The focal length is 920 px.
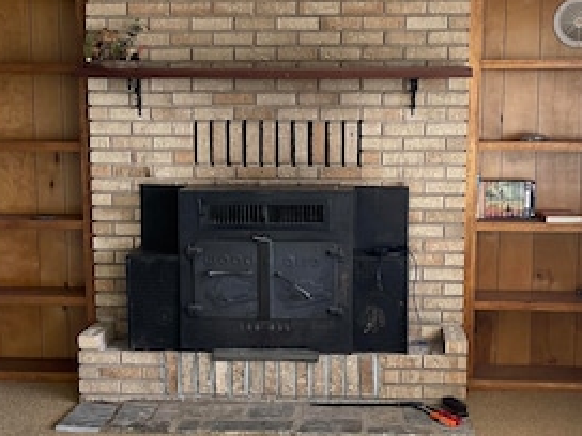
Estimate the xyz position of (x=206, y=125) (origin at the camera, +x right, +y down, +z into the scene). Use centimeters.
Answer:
(-42, -46, 457)

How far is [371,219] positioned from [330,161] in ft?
1.24

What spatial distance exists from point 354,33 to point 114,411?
7.06ft

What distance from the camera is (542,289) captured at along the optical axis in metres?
4.79

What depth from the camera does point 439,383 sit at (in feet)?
14.1

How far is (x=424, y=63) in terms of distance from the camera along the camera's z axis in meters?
4.44

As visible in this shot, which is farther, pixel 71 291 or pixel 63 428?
pixel 71 291

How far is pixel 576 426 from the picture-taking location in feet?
13.5

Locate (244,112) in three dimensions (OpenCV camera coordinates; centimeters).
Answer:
(-23, -52, 456)

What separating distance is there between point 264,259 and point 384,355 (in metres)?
0.73

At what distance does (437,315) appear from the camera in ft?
15.0

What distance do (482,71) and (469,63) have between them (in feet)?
0.62

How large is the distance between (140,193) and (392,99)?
1330mm

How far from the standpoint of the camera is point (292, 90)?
4.53 m

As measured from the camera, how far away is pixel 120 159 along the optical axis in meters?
4.64

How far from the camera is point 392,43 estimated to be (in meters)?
4.48

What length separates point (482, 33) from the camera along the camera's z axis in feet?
15.1

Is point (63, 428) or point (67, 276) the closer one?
point (63, 428)

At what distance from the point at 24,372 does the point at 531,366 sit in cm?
269

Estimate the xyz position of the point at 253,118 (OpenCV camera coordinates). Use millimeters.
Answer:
(-183, -492, 4553)
